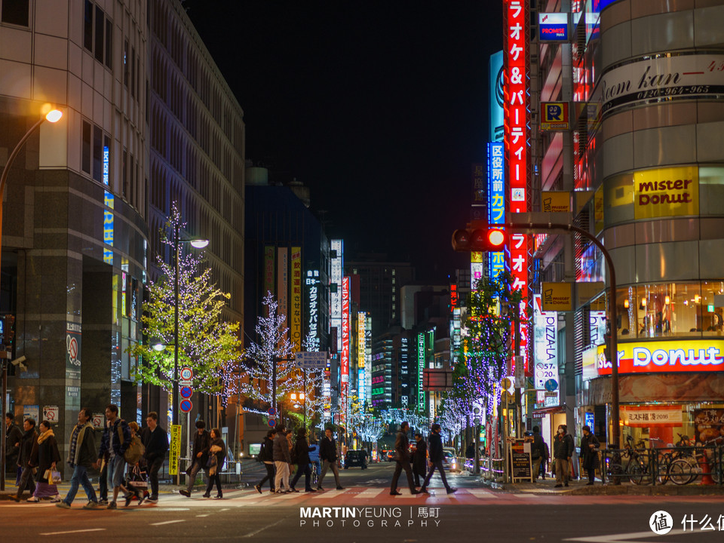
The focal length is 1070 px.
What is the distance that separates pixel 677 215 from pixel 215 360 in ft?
66.7

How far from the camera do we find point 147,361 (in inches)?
1803

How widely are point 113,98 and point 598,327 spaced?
2141 cm

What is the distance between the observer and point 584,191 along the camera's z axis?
44.1 metres

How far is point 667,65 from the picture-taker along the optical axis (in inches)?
1471

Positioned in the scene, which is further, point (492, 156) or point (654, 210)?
point (492, 156)

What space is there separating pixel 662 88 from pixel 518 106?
1424 centimetres

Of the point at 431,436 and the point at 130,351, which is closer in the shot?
the point at 431,436

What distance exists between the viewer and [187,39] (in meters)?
73.3

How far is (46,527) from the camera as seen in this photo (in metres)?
15.1

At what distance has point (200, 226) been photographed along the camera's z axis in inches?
2998

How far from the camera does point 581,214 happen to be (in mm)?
45866

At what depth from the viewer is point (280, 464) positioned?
2872cm

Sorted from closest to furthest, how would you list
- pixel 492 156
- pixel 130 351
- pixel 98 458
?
1. pixel 98 458
2. pixel 130 351
3. pixel 492 156

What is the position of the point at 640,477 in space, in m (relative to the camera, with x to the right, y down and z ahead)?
(6.68, 4.95, 25.73)

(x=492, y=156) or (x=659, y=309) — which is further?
(x=492, y=156)

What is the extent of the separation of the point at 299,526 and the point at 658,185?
2582 centimetres

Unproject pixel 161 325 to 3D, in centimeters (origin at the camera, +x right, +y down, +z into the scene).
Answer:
(-846, 228, 4547)

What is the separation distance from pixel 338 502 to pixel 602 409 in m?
22.7

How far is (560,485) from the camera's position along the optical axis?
30582mm

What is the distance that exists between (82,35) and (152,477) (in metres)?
21.4

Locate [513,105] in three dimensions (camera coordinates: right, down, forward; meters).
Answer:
(7.26, -7.95, 51.32)

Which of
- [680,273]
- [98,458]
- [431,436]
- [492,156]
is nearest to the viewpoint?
[98,458]
